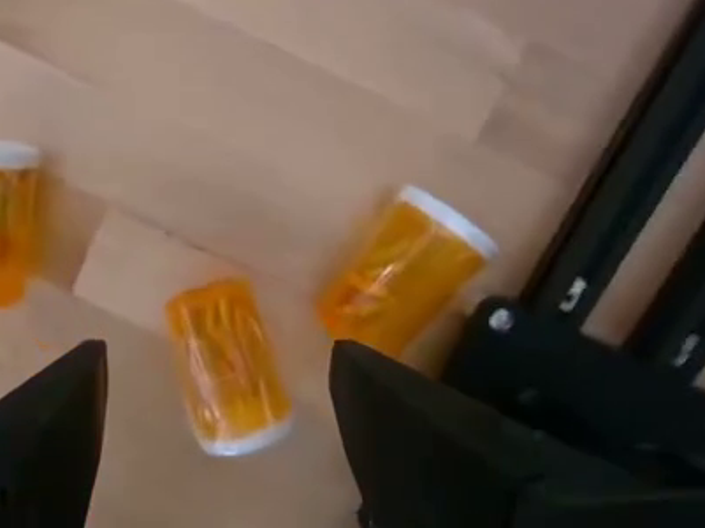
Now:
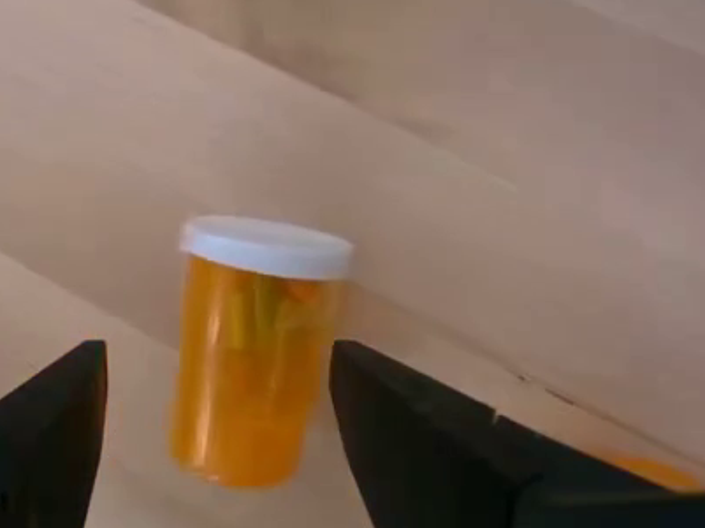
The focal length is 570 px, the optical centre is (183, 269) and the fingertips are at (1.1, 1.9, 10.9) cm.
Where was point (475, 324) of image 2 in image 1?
[134, 201]
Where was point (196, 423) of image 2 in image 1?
out of view
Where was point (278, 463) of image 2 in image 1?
[4, 294]
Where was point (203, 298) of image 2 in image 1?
out of view
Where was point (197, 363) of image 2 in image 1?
out of view
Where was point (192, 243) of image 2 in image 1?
out of view
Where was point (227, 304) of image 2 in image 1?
out of view
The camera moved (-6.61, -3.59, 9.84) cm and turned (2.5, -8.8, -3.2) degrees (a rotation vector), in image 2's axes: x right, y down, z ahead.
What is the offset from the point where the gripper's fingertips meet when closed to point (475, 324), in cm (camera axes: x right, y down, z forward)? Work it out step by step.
Match in image 1: (134, 201)
Lens distortion: small
Corrected for the turn = (134, 201) rotated by (-2.5, 8.8, 3.2) degrees = (225, 226)
Parallax in x = 225 - 475 = -250 px
Pixels from centre = 225 - 183 = 42 px
Depth = (focal length × move right - pixels from centre × move ahead) / parallax = (570 × (-6.61) - 42 × 9.84) / (-250) = (-3767.7 - 413.28) / (-250) = -4180.98 / (-250) = 16.7 cm
Right of the camera = (x - centre x) × depth / focal length = (475 - 183) × 16.7 / 570 = 8.6 cm
Down from the camera = (y - centre y) × depth / focal length = (324 - 269) × 16.7 / 570 = 1.6 cm
From the fingertips = (right, down, depth) - fingertips = (8.6, 1.6, 16.7) - (1.1, 1.9, 10.9) = (7.5, -0.3, 5.8) cm
Between the fingers? no
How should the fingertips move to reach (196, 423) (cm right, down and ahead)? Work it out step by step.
Match in image 1: out of view, so can't triangulate
Depth ≈ 14.5 cm
Right of the camera = (x - centre x) × depth / focal length = (196 - 183) × 14.5 / 570 = 0.3 cm
Down from the camera = (y - centre y) × depth / focal length = (423 - 269) × 14.5 / 570 = 3.9 cm
From the fingertips = (right, down, depth) - fingertips = (0.3, 3.9, 14.5) - (1.1, 1.9, 10.9) = (-0.8, 2.0, 3.6) cm
Between the fingers? no
